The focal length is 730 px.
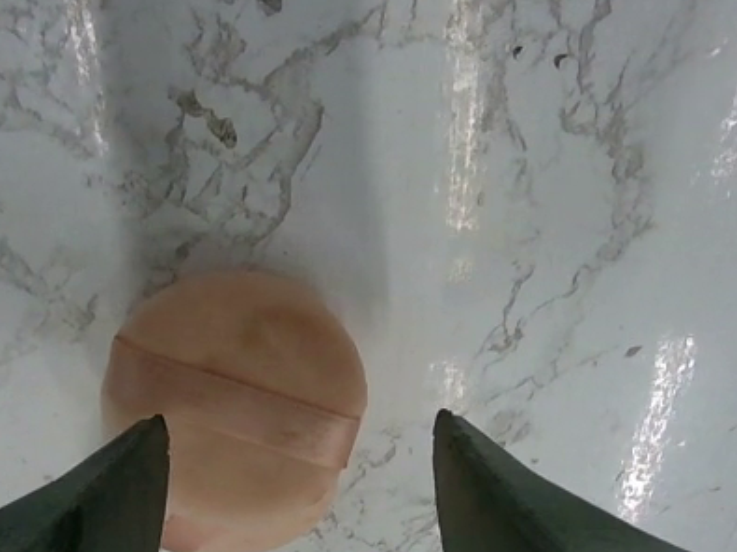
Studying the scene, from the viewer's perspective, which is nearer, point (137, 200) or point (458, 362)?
point (137, 200)

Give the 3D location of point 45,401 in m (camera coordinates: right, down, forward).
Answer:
(-0.080, 0.031, 0.173)

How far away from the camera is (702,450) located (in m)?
0.213

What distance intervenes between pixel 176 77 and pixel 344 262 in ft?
0.172

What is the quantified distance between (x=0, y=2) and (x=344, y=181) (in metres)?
0.071

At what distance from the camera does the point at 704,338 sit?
0.622 feet

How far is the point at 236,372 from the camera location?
154 mm

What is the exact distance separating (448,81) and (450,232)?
33 mm

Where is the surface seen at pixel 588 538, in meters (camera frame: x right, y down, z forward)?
(0.026, 0.031, 0.086)

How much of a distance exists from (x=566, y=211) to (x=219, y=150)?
7.5 cm

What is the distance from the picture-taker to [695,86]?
15.3cm

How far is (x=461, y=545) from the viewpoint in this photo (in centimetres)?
12.2

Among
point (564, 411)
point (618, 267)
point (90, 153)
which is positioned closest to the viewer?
point (90, 153)

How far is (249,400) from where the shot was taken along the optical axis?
155mm

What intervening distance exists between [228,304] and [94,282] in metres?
0.031

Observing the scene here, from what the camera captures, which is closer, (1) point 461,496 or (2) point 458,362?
(1) point 461,496

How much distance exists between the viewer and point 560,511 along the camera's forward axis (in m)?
0.095

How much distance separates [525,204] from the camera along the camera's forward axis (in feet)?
0.531

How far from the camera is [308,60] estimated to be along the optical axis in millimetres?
139

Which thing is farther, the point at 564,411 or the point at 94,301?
the point at 564,411

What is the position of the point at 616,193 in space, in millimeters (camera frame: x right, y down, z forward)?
(53, -17, 163)

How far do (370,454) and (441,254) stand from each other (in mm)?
63

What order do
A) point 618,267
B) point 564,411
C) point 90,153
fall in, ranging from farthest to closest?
point 564,411 > point 618,267 > point 90,153
